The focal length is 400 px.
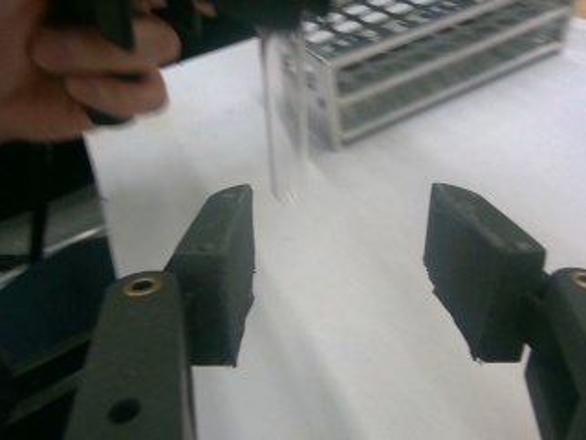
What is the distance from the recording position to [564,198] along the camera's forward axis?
0.775 ft

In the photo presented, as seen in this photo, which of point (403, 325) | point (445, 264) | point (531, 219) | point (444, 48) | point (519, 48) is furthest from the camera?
point (519, 48)

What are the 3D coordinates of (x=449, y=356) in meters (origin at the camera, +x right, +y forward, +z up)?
(0.074, 0.184, -0.064)

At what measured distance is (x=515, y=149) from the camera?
0.899 ft

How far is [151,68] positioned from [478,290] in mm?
181

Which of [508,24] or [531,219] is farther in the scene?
[508,24]

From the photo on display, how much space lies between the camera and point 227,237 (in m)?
0.08

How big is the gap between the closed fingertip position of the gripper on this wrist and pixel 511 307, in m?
0.05

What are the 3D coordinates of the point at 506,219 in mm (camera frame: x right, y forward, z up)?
(46, 83, 0)

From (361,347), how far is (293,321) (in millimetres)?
39

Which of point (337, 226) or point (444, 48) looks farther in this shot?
point (444, 48)

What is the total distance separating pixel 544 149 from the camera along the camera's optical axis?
269 millimetres

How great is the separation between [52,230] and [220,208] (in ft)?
4.56

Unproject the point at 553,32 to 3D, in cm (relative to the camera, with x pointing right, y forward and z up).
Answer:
(23.0, 33.6, 16.5)

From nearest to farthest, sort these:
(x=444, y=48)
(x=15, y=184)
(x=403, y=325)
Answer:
(x=403, y=325), (x=444, y=48), (x=15, y=184)

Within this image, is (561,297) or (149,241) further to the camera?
(149,241)

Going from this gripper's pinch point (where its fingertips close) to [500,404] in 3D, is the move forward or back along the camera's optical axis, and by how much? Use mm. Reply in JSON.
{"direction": "forward", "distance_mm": 54}

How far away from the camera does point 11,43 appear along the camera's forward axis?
0.585 ft

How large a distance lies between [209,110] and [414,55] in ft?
0.64

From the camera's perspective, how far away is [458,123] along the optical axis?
30.5cm

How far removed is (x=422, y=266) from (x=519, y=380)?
0.07 m

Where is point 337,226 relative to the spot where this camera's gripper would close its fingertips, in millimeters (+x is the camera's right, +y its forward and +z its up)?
(15, 143, 2)

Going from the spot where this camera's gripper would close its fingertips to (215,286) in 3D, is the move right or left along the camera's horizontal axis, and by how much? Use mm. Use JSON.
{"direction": "left", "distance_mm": 29}

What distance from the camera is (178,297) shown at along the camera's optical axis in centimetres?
6.8

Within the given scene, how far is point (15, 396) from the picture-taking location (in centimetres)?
6.5

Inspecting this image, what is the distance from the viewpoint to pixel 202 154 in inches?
13.29

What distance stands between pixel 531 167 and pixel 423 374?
0.17 meters
